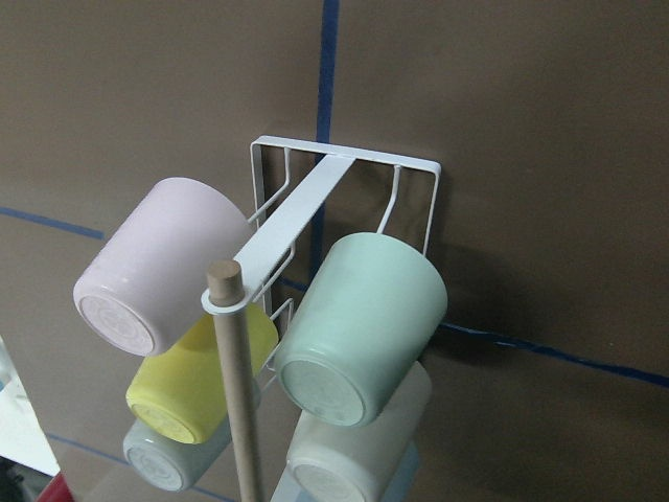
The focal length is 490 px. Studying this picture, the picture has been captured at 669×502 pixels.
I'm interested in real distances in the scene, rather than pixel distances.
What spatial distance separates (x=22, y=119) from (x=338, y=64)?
28.1 cm

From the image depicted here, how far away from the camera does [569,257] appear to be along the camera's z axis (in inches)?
12.92

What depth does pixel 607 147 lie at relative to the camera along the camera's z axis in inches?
11.23

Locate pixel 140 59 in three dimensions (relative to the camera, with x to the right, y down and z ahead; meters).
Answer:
(-0.138, -0.138, 0.343)

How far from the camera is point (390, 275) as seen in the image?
0.809ft

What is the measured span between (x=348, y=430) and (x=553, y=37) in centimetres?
24.2

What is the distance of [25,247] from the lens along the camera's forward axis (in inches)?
19.38

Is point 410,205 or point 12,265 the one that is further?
point 12,265

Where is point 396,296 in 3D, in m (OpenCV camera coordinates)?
(0.031, 0.021, 0.242)

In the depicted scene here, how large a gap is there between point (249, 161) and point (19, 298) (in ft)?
1.191

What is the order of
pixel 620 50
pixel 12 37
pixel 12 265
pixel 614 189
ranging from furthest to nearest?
pixel 12 265 > pixel 12 37 > pixel 614 189 > pixel 620 50

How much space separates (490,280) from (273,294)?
183 mm

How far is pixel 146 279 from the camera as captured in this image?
0.791 feet

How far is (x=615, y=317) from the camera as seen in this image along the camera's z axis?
0.341 m

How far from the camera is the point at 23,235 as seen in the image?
19.03 inches

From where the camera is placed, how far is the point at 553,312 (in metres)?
0.353

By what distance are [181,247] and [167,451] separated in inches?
5.84

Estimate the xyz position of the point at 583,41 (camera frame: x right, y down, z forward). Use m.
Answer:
(0.134, -0.115, 0.261)

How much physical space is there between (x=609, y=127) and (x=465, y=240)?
112 millimetres

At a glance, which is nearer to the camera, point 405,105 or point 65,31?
point 405,105

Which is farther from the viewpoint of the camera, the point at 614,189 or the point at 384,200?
the point at 384,200

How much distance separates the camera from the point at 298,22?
0.299 m

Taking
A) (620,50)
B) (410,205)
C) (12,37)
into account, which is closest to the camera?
(620,50)
